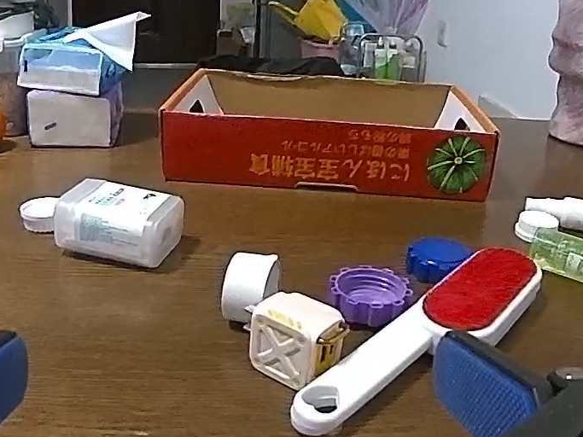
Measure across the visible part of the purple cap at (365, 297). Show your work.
Physical span ≈ 5.3 cm
Opposite edges: (330, 297), (411, 297)
Span in the image = 411 − 330 = 81 px
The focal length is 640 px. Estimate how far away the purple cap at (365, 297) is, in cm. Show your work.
Distance = focal length × physical span / span in the image = 640 × 5.3 / 81 = 41.9 cm
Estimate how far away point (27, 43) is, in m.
0.692
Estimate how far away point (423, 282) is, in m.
0.449
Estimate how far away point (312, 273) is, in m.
0.464
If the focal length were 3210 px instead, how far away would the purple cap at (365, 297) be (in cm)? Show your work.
Distance = focal length × physical span / span in the image = 3210 × 5.3 / 81 = 210.0 cm
